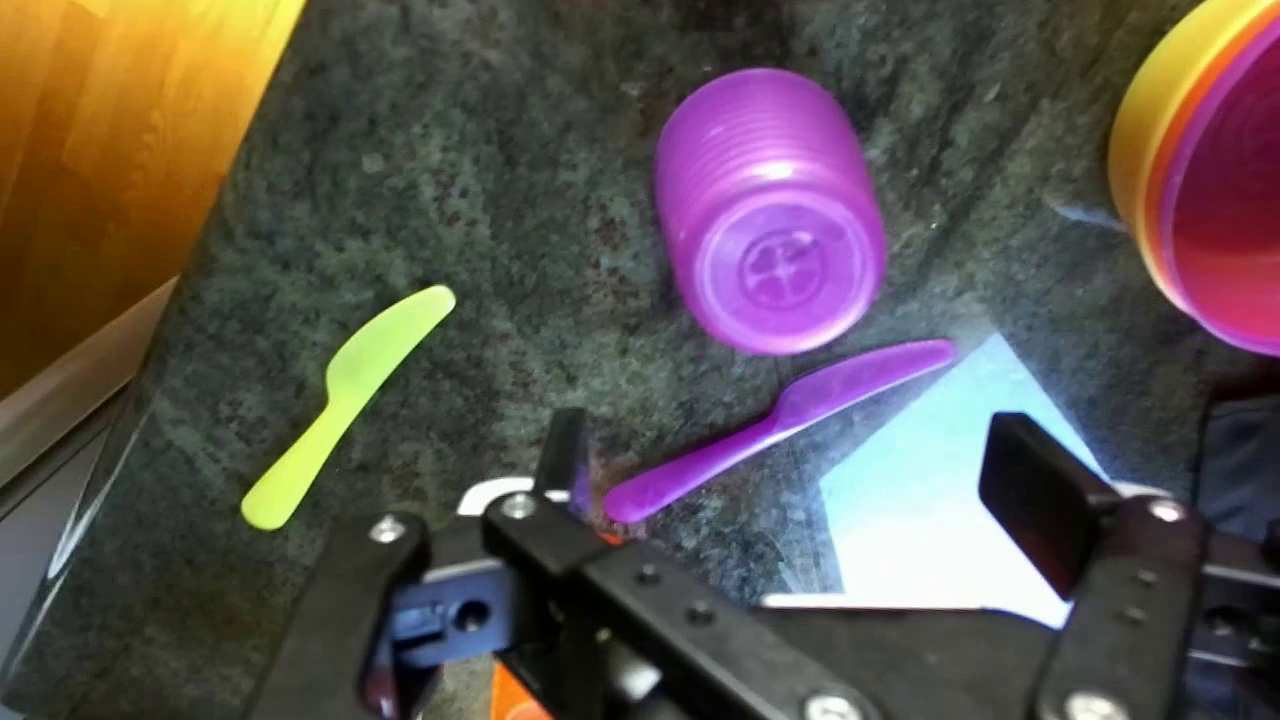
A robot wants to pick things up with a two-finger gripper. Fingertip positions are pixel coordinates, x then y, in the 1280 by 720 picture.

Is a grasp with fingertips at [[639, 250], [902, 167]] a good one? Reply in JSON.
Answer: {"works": true}

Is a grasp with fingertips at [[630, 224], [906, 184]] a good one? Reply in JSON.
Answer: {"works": true}

